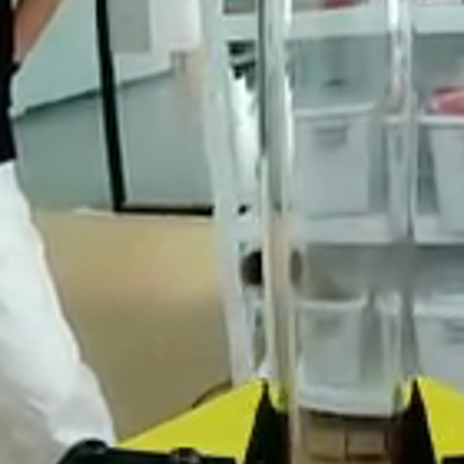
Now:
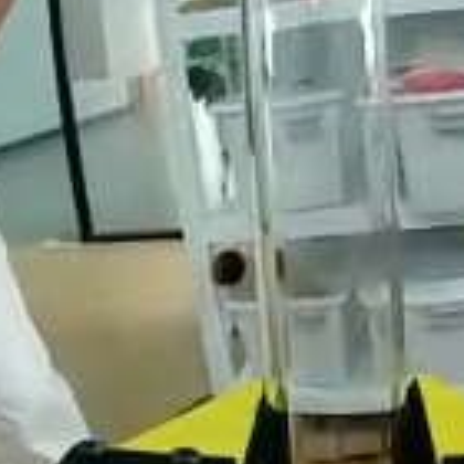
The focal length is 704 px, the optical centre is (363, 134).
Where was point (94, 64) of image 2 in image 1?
[136, 35]
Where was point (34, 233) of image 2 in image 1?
[67, 200]
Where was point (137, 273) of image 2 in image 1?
[167, 248]
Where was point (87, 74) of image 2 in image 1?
[129, 45]
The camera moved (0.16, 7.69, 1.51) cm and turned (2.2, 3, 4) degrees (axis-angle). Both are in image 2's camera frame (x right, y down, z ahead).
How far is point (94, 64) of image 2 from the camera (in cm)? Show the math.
Same point in image 1: (136, 35)
Lens distortion: too large to triangulate
Depth: about 332.0 cm
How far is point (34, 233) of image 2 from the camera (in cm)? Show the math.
Same point in image 1: (67, 200)
Lens distortion: too large to triangulate
Depth: about 354.4 cm
